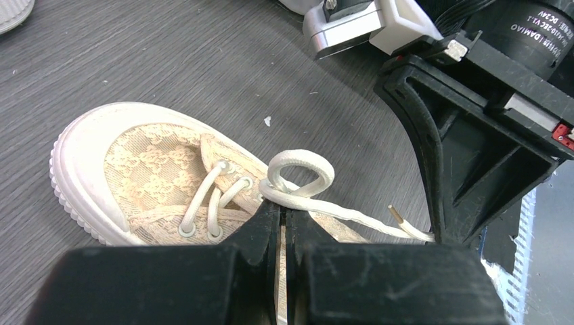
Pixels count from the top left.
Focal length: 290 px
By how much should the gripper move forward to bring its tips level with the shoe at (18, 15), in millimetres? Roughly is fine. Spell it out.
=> One hundred twenty-three millimetres
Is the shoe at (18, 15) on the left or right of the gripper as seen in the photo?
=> Left
